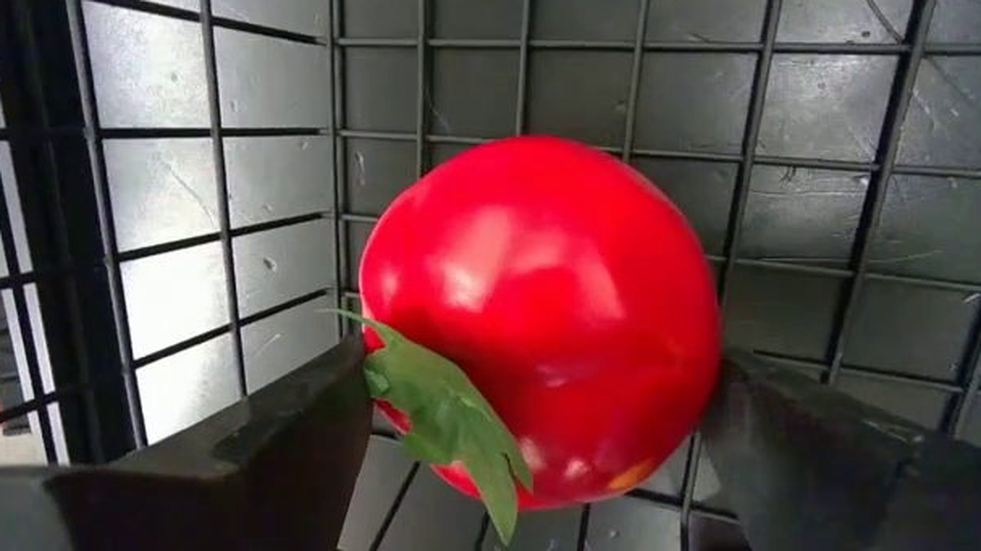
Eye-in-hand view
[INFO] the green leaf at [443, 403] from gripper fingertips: 4cm.
